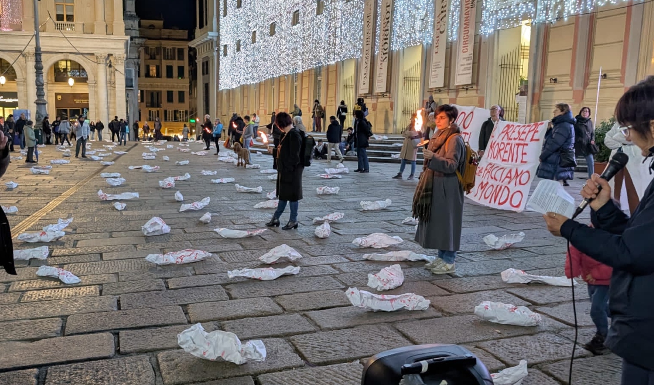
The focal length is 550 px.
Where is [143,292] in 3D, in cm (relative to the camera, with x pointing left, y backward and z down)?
(152, -457, 83)

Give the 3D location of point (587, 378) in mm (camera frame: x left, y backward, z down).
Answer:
(-1476, -3113, 1051)

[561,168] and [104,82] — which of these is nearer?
[561,168]

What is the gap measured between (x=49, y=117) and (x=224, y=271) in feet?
130

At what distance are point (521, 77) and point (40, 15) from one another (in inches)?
1384

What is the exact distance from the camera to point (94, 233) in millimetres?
6953

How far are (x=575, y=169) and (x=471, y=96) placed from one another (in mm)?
5303

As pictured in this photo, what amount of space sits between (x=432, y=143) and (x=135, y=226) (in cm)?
424

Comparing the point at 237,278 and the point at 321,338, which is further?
the point at 237,278

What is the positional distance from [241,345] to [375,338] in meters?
0.92

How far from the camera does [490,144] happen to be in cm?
934

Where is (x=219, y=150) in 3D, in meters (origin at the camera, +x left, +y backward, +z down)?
(4.59, -23.39, -1.79)

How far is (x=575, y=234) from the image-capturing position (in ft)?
6.31

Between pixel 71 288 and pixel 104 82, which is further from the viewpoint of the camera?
pixel 104 82

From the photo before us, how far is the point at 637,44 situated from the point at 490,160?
7203 mm

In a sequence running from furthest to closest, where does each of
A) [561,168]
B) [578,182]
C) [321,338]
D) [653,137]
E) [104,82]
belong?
[104,82]
[578,182]
[561,168]
[321,338]
[653,137]

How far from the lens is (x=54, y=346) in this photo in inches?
135

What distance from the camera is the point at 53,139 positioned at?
31719 millimetres

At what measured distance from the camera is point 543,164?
30.7ft

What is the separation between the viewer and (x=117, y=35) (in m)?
40.2

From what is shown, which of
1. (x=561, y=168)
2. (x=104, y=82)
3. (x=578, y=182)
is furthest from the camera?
(x=104, y=82)

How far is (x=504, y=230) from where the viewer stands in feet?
24.3

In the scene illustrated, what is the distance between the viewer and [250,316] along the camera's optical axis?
406cm
